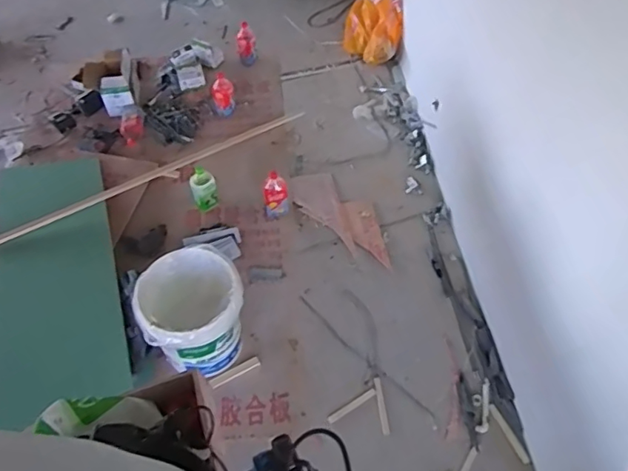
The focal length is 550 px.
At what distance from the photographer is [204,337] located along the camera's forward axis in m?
1.583

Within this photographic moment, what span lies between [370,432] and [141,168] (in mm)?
1659

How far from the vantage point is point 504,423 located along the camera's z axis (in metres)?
2.587

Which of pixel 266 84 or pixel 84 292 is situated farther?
pixel 266 84

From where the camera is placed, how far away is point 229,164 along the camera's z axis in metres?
2.465

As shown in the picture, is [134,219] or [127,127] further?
[127,127]

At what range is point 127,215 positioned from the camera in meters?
2.234

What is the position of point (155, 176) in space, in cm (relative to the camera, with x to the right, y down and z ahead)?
(-67.9, -25.3, 234.3)

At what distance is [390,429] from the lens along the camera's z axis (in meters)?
2.693

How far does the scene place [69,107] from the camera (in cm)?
266.8

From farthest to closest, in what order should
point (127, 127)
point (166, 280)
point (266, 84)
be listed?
point (266, 84) → point (127, 127) → point (166, 280)

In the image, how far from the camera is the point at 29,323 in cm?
201.7

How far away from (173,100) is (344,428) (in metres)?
1.828

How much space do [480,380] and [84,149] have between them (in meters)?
2.209

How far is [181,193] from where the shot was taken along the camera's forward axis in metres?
2.356

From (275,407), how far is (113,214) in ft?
3.358

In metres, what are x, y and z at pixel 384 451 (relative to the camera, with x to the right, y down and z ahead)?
(0.338, 1.035, 2.655)

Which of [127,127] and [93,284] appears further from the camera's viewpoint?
[127,127]

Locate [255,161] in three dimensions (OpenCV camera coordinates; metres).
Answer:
(-0.266, -0.340, 2.509)

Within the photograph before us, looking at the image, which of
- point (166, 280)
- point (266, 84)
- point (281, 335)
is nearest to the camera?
point (166, 280)

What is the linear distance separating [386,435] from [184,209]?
1.456 metres

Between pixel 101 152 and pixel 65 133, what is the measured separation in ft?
0.835

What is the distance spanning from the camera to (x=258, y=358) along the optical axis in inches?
74.60
